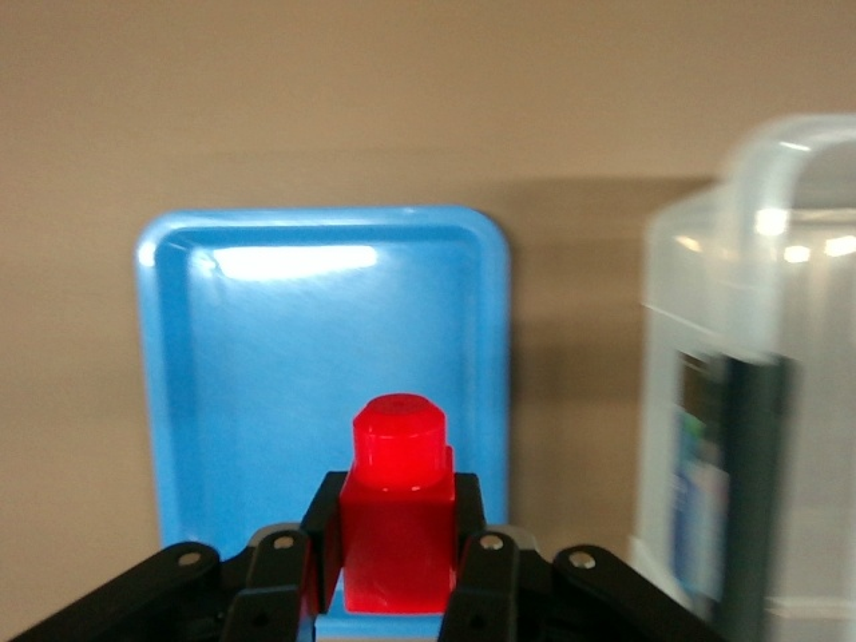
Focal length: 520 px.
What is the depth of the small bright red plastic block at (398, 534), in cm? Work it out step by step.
Physical span ≈ 6.1 cm
Edge pixels: (395, 393), (400, 614)
Span in pixels = √((400 - 395)² + (614 - 393)²) = 221 px
Depth = focal length · physical span / span in pixels = 520 · 6.1 / 221 = 14.4 cm
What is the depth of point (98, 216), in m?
0.39
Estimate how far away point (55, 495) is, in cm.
41.8
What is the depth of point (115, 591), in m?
0.10
